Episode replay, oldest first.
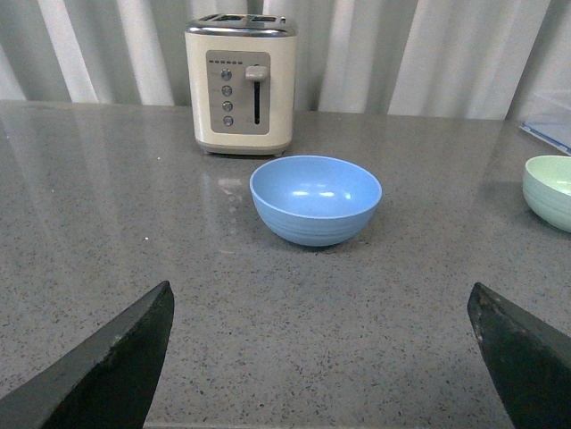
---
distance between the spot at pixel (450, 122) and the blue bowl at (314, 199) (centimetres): 50.1
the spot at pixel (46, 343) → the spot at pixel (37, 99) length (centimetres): 75.0
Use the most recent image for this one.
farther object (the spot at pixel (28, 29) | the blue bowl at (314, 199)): spot at pixel (28, 29)
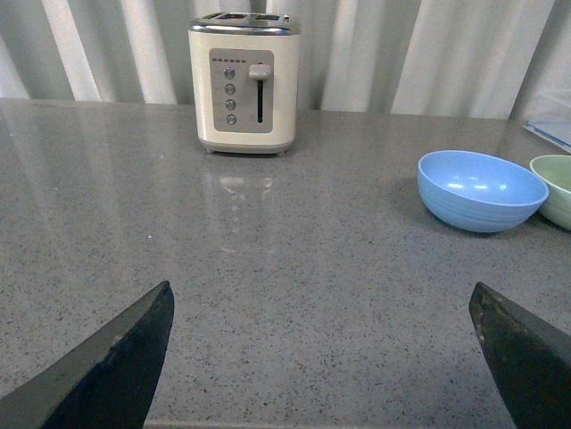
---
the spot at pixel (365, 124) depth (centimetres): 72.2
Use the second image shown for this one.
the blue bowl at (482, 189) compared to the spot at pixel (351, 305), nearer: spot at pixel (351, 305)
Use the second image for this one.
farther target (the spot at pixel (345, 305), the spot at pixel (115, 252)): spot at pixel (115, 252)
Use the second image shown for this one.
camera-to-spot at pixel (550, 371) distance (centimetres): 7.4
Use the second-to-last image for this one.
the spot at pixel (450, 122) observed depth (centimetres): 76.2
